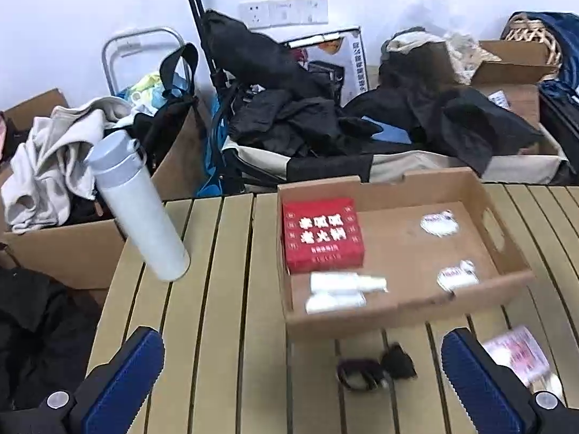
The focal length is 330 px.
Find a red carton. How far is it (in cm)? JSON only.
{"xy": [323, 238], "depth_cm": 44.9}
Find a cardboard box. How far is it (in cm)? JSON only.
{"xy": [403, 252], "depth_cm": 46.0}
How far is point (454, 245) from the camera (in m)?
0.459
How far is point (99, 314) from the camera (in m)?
0.641
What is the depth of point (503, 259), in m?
0.403
